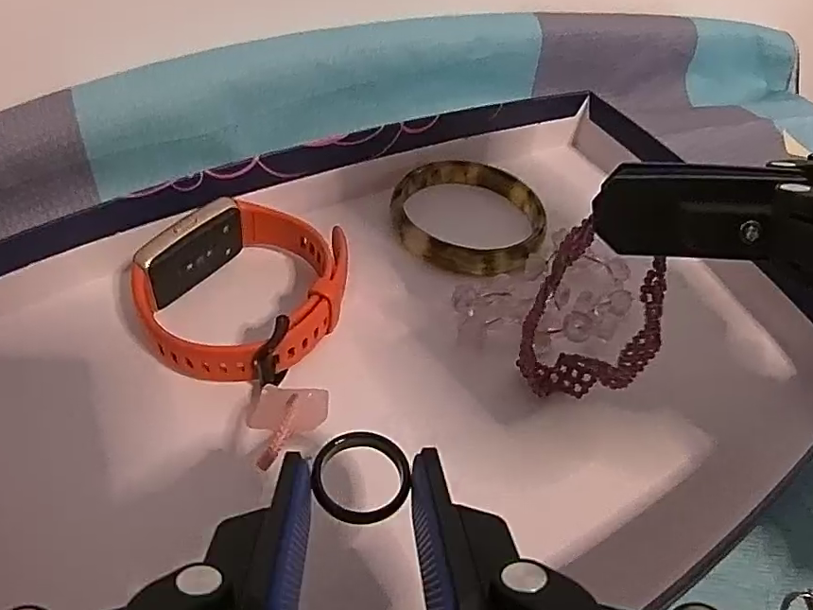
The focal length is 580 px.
Question: If an object at the centre and the orange watch were listed from right to left, would the orange watch be listed before or after the centre object?
Answer: After.

Question: Which side, right or left, should the arm veer to avoid clipping the white tray seen at (94,471)?
Answer: Right.

